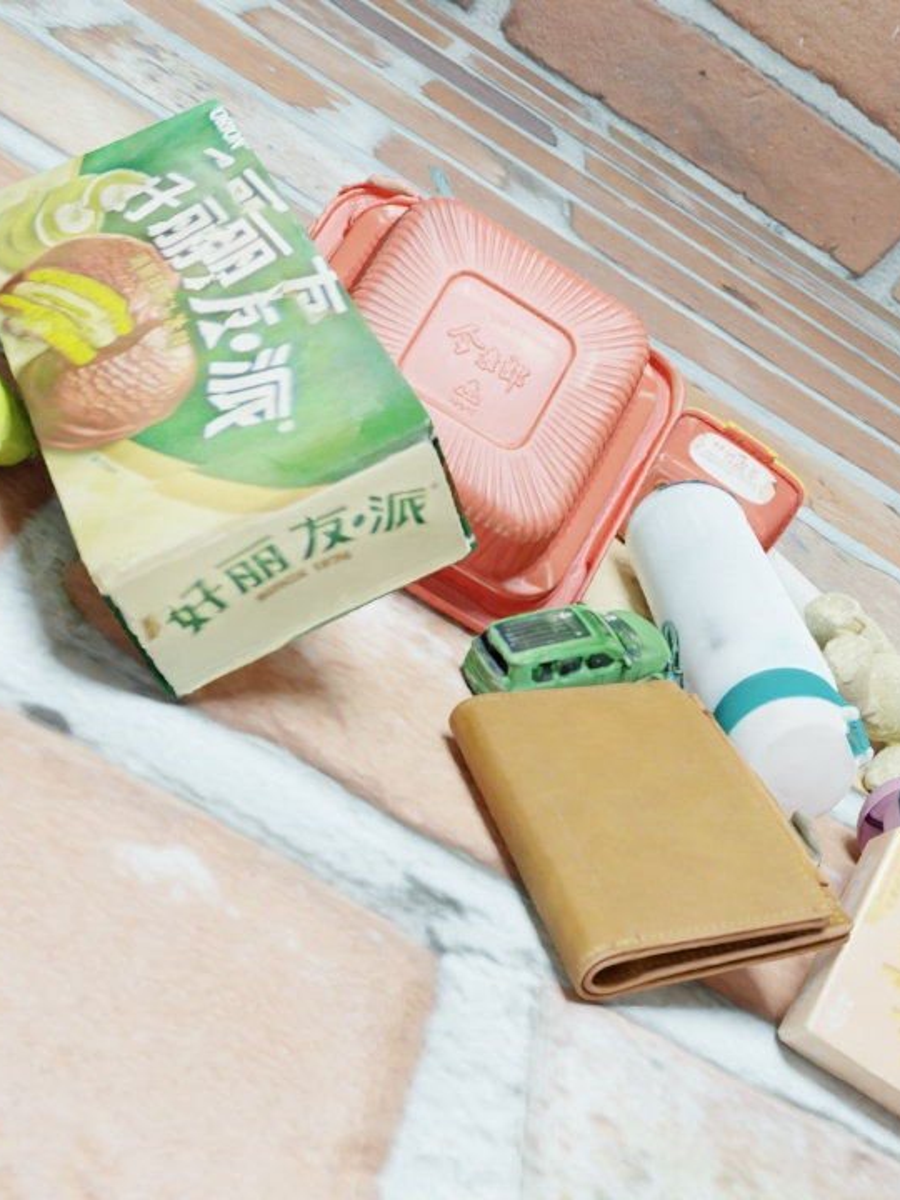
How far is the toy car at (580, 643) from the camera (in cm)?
62.8
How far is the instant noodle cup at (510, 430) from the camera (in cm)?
64.7
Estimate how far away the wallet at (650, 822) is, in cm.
54.1
